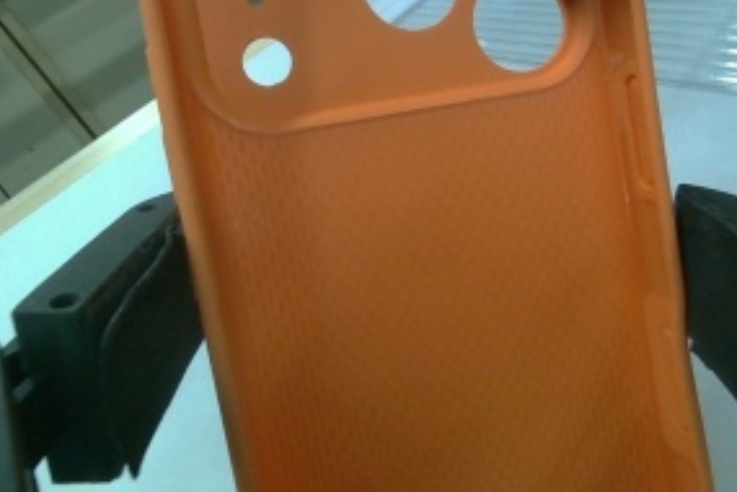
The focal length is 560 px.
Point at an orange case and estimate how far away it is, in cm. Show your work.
Pixel: (425, 203)
Edges: (181, 212), (660, 146)
Span in pixels = sqrt((660 - 181)^2 + (212 - 146)^2) = 484 px
True span ≈ 6.7 cm
Distance from the camera = focal length * true span / span in pixels = 560 * 6.7 / 484 = 7.8 cm
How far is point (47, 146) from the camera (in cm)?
135.5
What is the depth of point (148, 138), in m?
0.383
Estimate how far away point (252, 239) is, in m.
0.079
